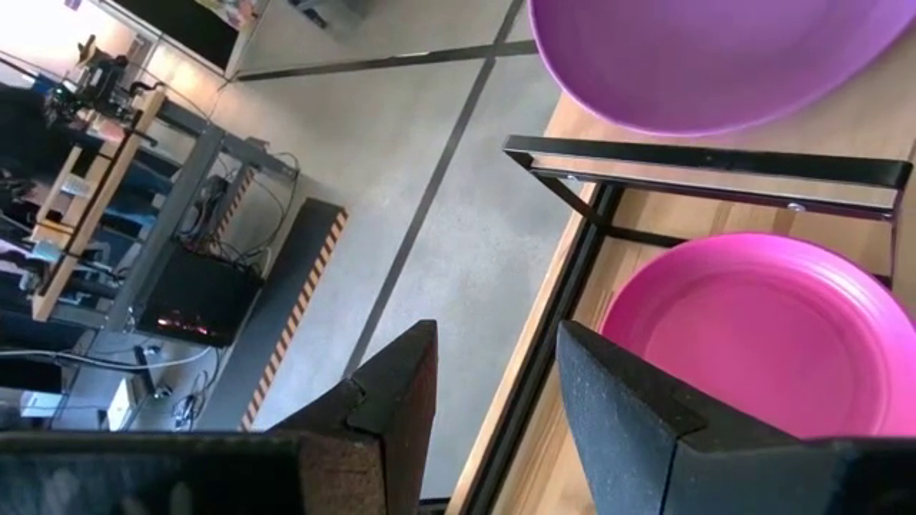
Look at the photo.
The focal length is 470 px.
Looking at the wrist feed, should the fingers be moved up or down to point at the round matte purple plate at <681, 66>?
Up
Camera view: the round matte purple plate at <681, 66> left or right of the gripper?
Right
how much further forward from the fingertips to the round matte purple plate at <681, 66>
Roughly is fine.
213 mm
